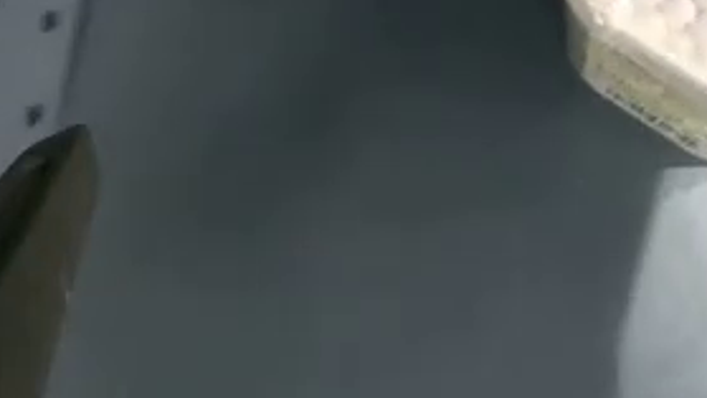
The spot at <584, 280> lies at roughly 7.7 inches from the camera.
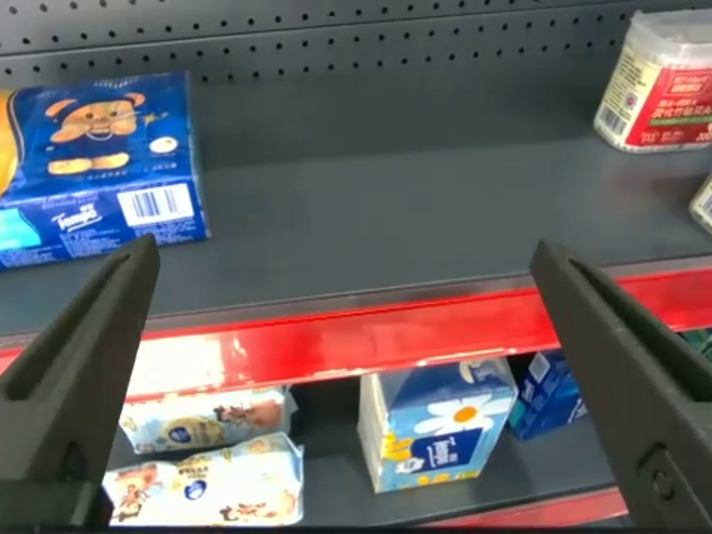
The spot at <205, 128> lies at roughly 15.7 inches from the camera.
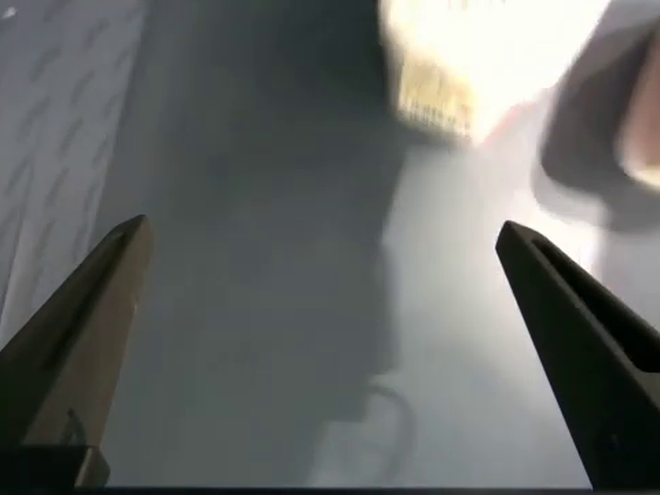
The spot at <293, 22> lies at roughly 9.7 inches from the camera.
